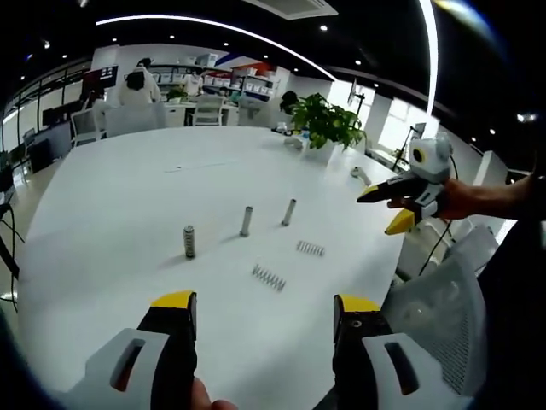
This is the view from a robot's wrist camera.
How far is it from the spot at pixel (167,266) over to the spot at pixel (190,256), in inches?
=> distance from the spot at pixel (167,266) to the spot at pixel (190,256) is roughly 1.6 in
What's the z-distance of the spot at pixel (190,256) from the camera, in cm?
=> The spot at pixel (190,256) appears at a camera distance of 24.7 cm.
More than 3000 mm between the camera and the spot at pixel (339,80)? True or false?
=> true
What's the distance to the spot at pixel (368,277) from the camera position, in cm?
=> Looking through the camera, the spot at pixel (368,277) is about 29.6 cm away.
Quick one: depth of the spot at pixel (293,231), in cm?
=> The spot at pixel (293,231) appears at a camera distance of 36.4 cm.
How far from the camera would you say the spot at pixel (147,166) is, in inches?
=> Seen from the camera, the spot at pixel (147,166) lies at a depth of 17.4 in.
